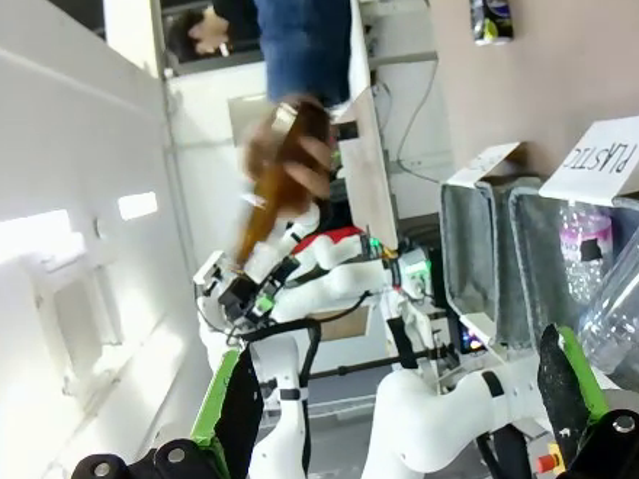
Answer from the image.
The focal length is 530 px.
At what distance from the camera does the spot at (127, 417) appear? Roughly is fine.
10 feet

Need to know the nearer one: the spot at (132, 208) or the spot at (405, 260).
The spot at (405, 260)

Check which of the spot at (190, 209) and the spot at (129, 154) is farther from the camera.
The spot at (190, 209)

